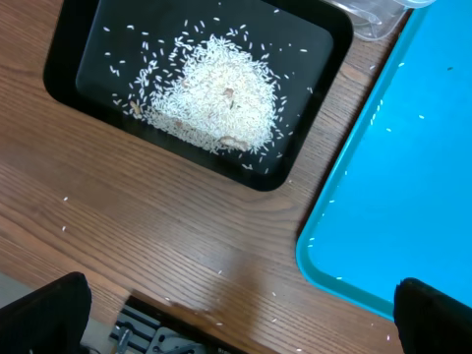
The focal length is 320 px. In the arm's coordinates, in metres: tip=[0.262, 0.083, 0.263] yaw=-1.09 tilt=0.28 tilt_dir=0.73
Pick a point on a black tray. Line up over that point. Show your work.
Black tray: at (309, 25)
Spot straight below the gripper: (260, 165)
Gap right in the picture ≈ 0.047 m
Gap up in the picture ≈ 0.146 m
Picture right, in the arm's axes = (cos(yaw), sin(yaw)) = (cos(-1.09), sin(-1.09)) = (0.462, -0.887)
Picture up, in the arm's axes = (-sin(yaw), cos(yaw)) = (0.887, 0.462)
Move = gap right × picture right + gap up × picture up = 0.047 × (0.462, -0.887) + 0.146 × (0.887, 0.462) = (0.151, 0.026) m
Target = tip + move = (0.262, 0.083) + (0.151, 0.026) = (0.413, 0.109) m
Length of the move = √(0.151² + 0.026²) = 0.153 m
Lined up before the move (within 0.02 m)? 0.153 ≥ 0.02, so no
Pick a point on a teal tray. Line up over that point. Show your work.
Teal tray: at (434, 212)
Spot straight below the gripper: (260, 165)
Gap right in the picture ≈ 0.193 m
Gap up in the picture ≈ -0.048 m
Picture right, in the arm's axes = (cos(yaw), sin(yaw)) = (cos(-1.09), sin(-1.09)) = (0.462, -0.887)
Picture up, in the arm's axes = (-sin(yaw), cos(yaw)) = (0.887, 0.462)
Move = gap right × picture right + gap up × picture up = 0.193 × (0.462, -0.887) + (-0.048) × (0.887, 0.462) = (0.047, -0.193) m
Target = tip + move = (0.262, 0.083) + (0.047, -0.193) = (0.309, -0.110) m
Length of the move = √(0.047² + (-0.193)²) = 0.199 m
Lined up before the move (within 0.02 m)? 0.199 ≥ 0.02, so no
